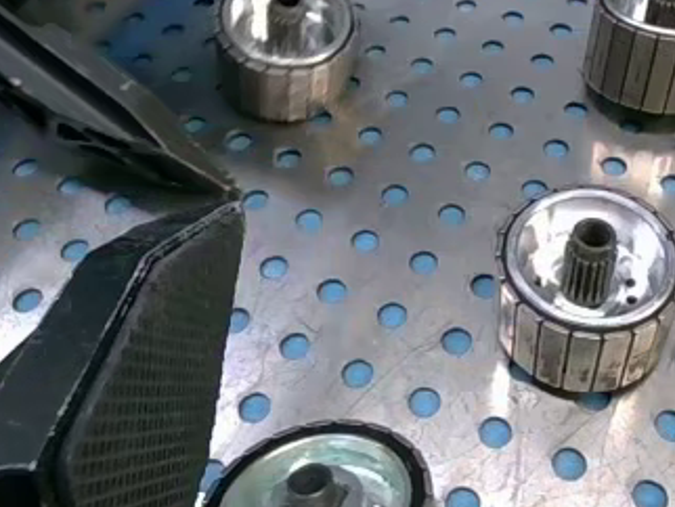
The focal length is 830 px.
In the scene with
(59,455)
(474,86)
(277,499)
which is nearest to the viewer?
(59,455)

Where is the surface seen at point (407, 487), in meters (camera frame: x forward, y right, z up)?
(0.139, 0.012, -0.038)

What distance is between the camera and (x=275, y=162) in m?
0.219

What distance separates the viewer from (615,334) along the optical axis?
15.1cm

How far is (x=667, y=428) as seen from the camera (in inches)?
6.55

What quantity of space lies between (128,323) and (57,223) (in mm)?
150

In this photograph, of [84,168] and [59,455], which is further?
[84,168]

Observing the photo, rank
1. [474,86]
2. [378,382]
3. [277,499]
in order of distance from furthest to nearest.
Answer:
[474,86] > [378,382] > [277,499]

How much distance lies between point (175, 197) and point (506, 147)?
0.087 meters

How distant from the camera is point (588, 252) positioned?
6.01 inches

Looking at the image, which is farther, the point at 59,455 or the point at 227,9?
the point at 227,9

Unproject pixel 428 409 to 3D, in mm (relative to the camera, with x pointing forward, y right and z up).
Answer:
(175, 19, -32)

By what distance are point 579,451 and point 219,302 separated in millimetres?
98

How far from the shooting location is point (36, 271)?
205 mm

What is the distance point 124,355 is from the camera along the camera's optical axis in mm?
71

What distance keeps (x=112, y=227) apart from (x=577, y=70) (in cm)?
13.4

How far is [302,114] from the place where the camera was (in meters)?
0.225

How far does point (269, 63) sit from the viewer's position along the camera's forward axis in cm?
21.0

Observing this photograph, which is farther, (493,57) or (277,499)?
(493,57)

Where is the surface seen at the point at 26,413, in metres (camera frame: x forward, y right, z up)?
(0.065, -0.023, -0.012)

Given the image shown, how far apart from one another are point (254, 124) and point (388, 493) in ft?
0.394

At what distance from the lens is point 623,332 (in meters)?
0.151

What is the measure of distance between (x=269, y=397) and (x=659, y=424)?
8.1cm
